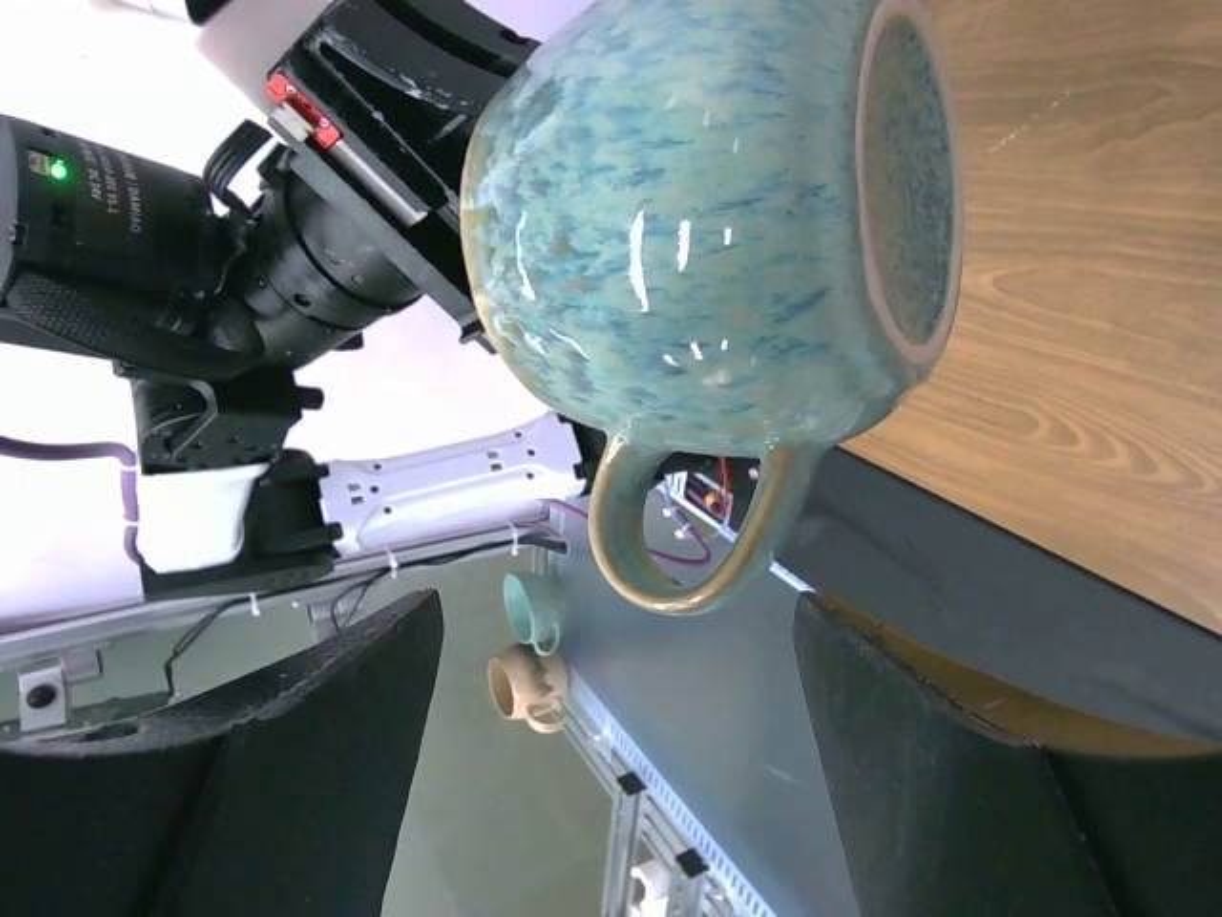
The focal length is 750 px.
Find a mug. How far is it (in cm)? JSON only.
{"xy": [715, 195], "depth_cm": 11.6}
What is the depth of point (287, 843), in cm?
8.4
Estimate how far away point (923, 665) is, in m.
0.101
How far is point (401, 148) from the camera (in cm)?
19.7
